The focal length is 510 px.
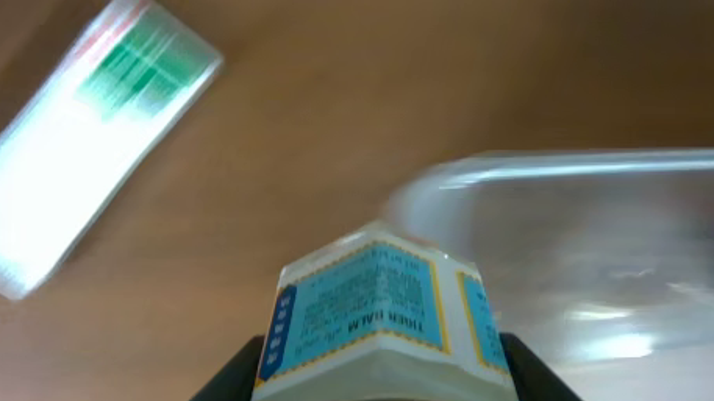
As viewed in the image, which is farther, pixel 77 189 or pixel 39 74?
pixel 39 74

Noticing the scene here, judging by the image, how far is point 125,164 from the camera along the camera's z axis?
0.728ft

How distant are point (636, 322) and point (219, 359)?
0.237 metres

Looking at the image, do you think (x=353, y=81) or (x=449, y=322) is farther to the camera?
(x=353, y=81)

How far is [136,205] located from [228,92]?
0.230 ft

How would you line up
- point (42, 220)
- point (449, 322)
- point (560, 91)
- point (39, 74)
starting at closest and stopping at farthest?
1. point (449, 322)
2. point (42, 220)
3. point (39, 74)
4. point (560, 91)

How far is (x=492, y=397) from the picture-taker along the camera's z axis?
0.237 ft

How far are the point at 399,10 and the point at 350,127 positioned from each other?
67mm

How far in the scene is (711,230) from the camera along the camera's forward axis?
0.295 meters

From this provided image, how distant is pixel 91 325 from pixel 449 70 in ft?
0.720

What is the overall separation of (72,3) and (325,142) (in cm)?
13.4

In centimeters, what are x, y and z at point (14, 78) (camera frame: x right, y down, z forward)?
(-15.7, -5.6, 24.0)

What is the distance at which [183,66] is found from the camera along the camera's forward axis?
0.732 feet

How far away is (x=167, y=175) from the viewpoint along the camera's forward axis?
253 millimetres

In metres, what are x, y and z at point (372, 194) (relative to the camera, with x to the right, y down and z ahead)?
(0.009, -0.003, 0.267)

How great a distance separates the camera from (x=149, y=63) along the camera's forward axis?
0.722 feet

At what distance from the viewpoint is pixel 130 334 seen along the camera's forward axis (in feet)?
0.840

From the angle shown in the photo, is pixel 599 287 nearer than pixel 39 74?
No

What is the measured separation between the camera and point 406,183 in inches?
10.58

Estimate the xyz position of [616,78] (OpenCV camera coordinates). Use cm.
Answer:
(15.0, -7.0, 28.0)

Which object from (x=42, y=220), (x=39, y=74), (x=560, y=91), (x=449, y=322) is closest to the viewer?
(x=449, y=322)

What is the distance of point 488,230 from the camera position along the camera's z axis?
0.907ft

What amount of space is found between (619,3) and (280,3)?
19.1cm
